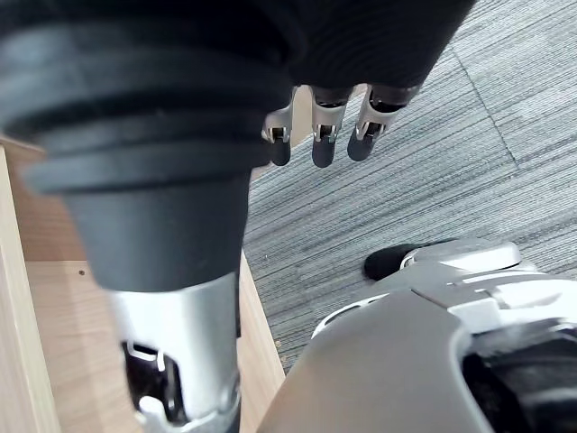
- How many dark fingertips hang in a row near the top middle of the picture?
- Three.
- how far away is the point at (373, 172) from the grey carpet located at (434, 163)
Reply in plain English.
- It's about 11.7 cm.
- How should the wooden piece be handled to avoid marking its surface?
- Grip it gently, without scraping.
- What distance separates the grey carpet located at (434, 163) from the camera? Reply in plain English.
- The depth is 54.5 cm.
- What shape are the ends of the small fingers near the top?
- They are rounded, like little domed caps.
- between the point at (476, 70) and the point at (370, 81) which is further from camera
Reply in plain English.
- That's the point at (476, 70).
